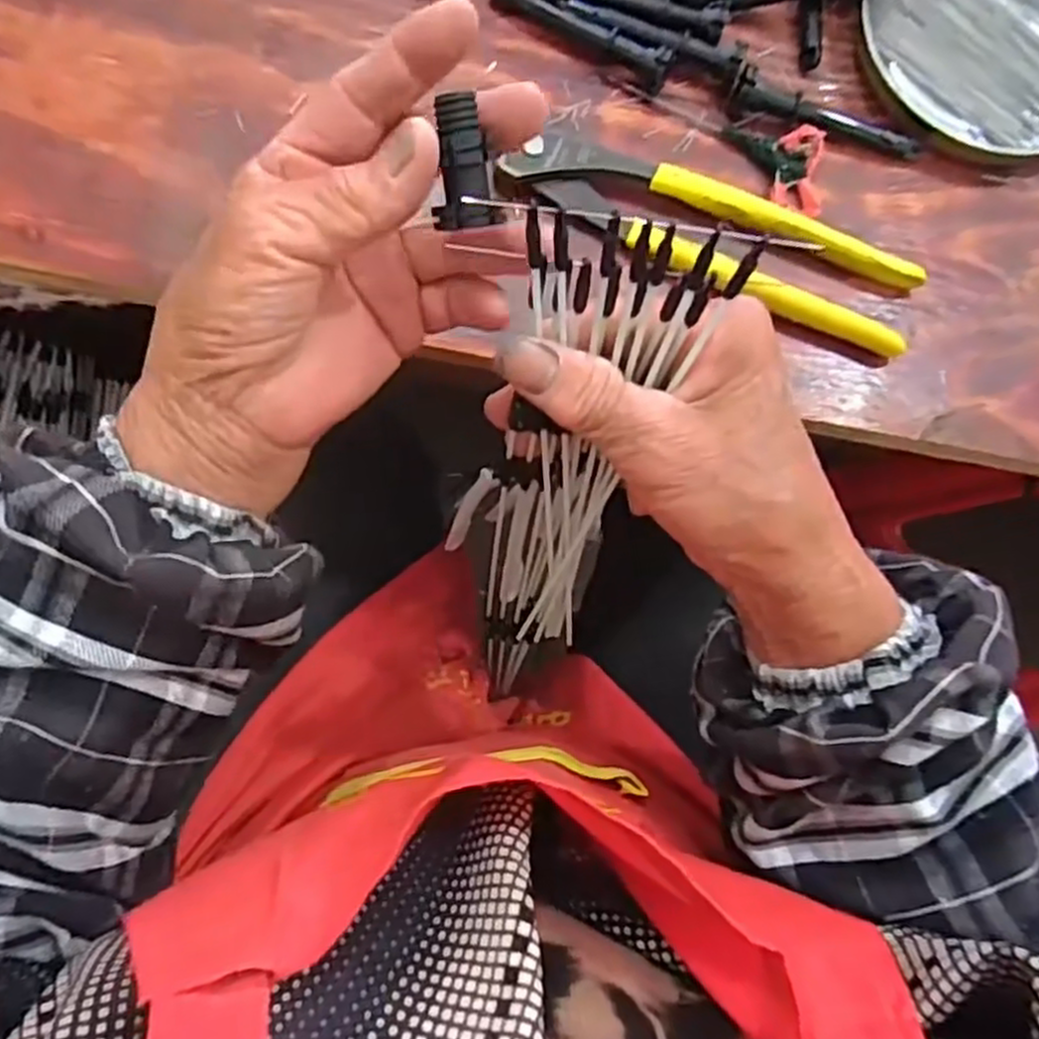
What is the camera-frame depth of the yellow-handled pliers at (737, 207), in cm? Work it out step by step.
Edges: (495, 163), (908, 347)
Actual size across the view: about 21.0 cm
Apparent size = sqrt((908 - 495)^2 + (347 - 163)^2) = 452 px
Focal length: about 760 px
Distance = focal length * actual size / apparent size = 760 * 21.0 / 452 = 35.3 cm
